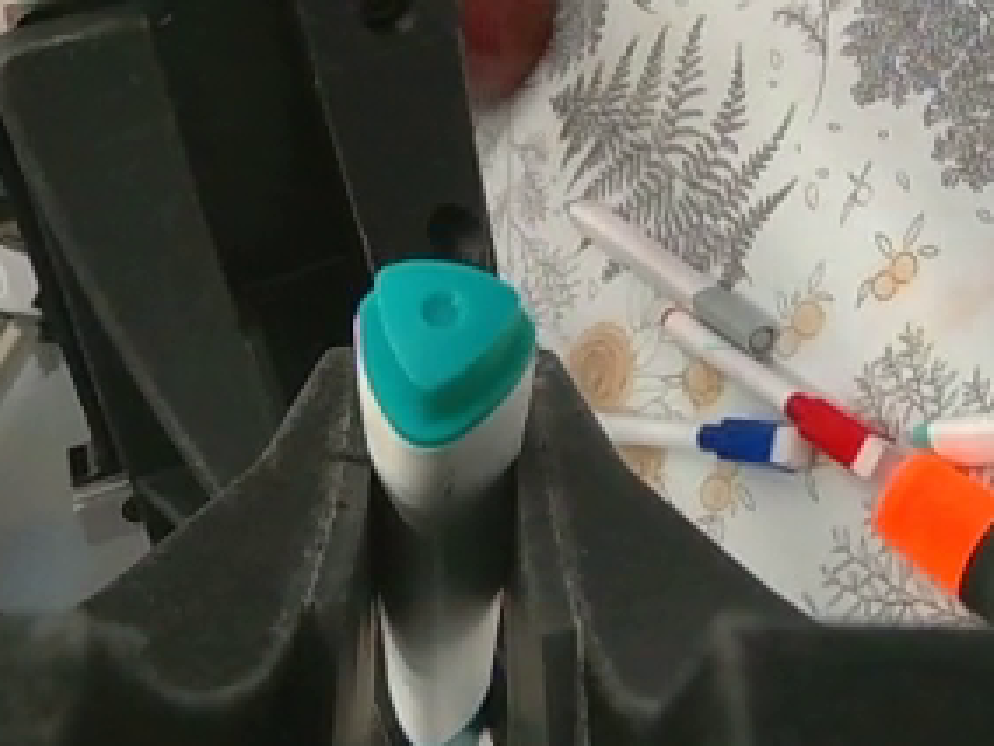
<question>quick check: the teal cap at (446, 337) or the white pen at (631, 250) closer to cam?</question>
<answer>The teal cap is closer to the camera.</answer>
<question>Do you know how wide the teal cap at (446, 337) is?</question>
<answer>1.3 cm, roughly.</answer>
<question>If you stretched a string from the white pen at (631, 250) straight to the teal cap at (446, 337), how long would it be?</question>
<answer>Approximately 38.5 cm.</answer>
